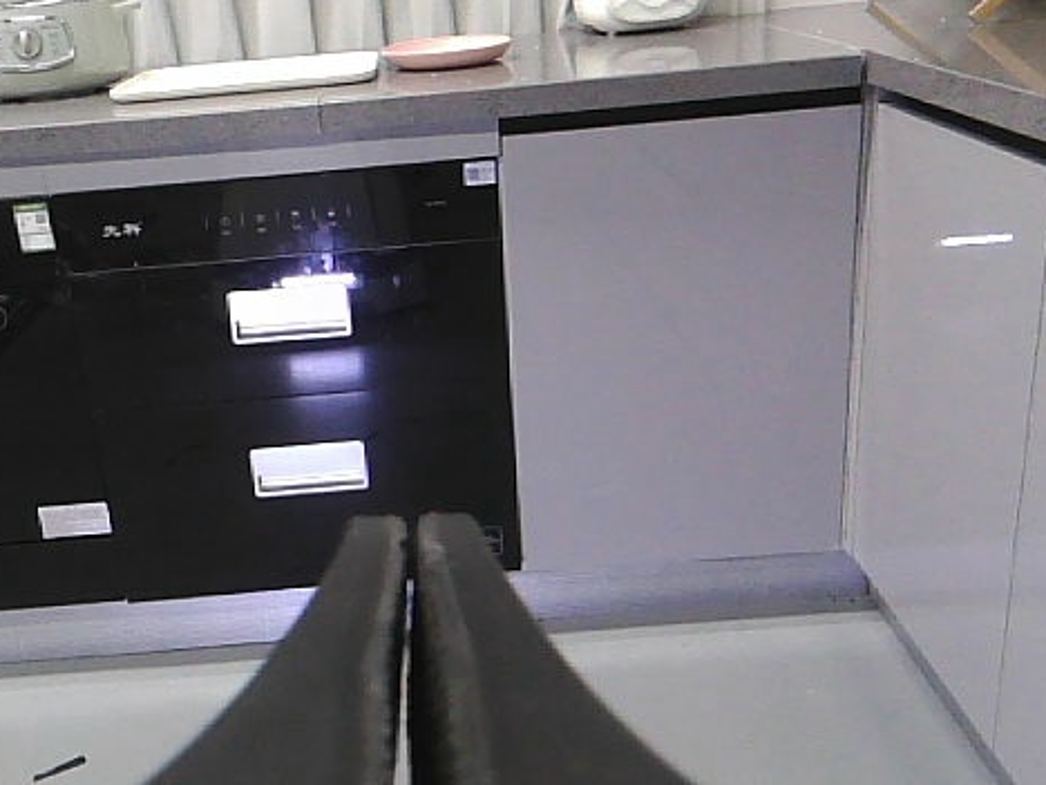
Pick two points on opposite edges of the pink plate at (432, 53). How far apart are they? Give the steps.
Real size ~ 17.4 cm
Edges: (385, 57), (506, 47)
Size in the image = sqrt((506 - 385)**2 + (57 - 47)**2) = 121 px
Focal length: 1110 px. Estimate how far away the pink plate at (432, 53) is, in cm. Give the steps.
Depth = focal length * real size / size in the image = 1110 * 17.4 / 121 = 159.6 cm
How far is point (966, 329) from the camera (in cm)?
119.2
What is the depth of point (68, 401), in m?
1.55
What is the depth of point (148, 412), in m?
1.56
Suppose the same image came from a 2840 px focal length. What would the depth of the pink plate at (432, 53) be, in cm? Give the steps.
Depth = focal length * real size / size in the image = 2840 * 17.4 / 121 = 408.4 cm
